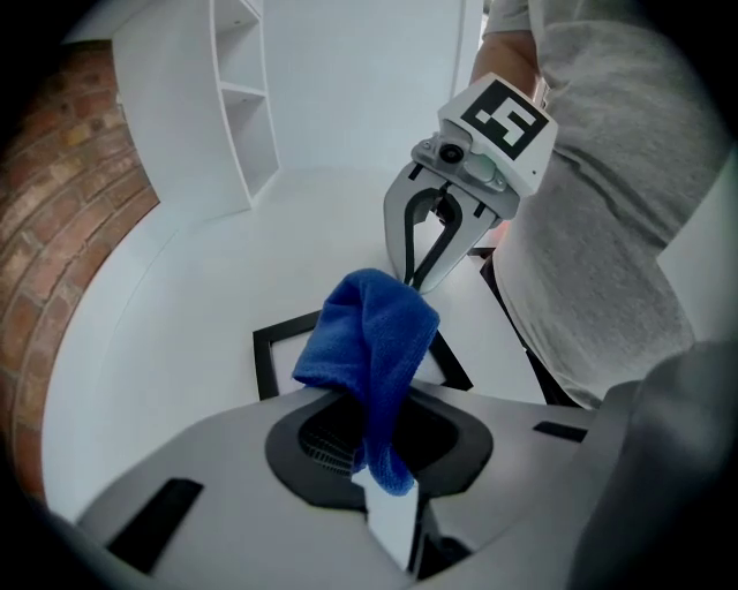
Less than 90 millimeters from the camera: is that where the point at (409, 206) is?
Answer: No
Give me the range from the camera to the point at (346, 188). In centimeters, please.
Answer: Approximately 35.8 centimeters
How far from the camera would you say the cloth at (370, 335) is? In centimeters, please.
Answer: Approximately 9.4 centimeters
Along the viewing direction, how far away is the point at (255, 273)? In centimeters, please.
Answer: Approximately 19.1 centimeters
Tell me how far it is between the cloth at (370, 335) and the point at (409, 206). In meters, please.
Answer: Approximately 0.109 meters
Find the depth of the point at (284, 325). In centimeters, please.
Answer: Approximately 14.5 centimeters
